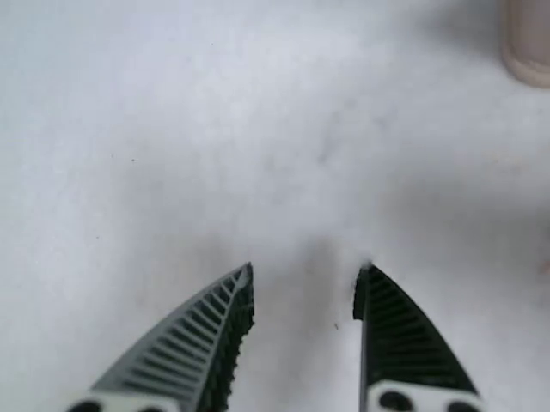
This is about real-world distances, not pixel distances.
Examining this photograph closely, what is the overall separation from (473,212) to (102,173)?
0.158m

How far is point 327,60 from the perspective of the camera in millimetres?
160

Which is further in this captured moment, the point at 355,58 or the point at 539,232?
the point at 355,58

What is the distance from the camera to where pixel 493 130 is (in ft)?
0.438

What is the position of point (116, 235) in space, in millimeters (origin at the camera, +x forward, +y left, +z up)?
(174, 71, -14)

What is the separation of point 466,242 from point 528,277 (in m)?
0.020

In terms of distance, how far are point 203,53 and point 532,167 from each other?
142 millimetres

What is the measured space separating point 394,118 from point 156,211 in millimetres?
105

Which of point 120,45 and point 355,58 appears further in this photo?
point 120,45

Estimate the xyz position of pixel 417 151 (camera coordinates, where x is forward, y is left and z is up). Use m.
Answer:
(0.140, -0.051, 0.019)

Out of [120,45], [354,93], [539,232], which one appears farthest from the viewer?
[120,45]

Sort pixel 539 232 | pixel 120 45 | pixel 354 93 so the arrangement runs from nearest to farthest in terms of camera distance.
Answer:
pixel 539 232
pixel 354 93
pixel 120 45

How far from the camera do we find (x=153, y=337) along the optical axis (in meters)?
0.092

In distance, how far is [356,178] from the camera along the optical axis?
0.145 metres

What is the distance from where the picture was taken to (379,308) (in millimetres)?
96

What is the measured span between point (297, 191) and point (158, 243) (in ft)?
0.211

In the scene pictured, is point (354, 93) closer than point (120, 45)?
Yes

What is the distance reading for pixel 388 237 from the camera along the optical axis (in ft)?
0.448

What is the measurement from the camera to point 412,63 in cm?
14.8

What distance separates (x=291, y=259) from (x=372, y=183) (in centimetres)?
4.1

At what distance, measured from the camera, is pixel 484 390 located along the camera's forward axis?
0.117 meters

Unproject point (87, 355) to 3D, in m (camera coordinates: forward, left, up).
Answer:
(0.165, 0.079, -0.064)

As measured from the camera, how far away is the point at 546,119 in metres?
0.129
